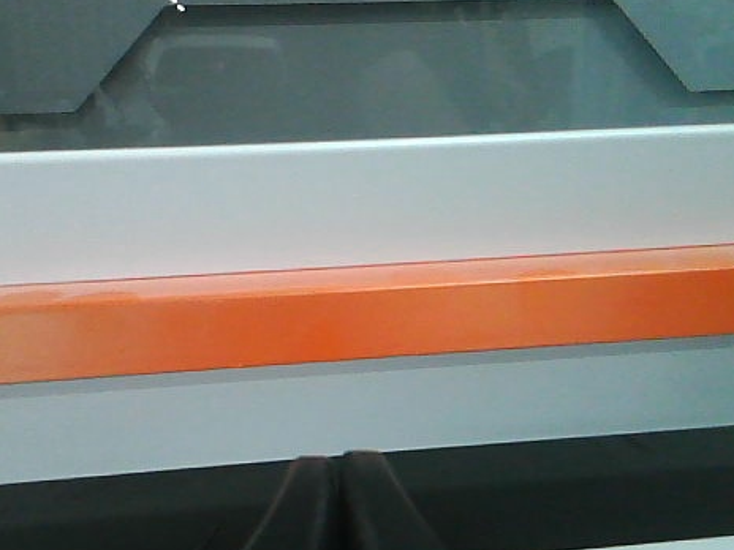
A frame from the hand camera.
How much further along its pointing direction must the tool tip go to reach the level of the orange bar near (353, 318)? Roughly 4.0 in
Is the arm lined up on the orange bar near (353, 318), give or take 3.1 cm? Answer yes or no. Yes
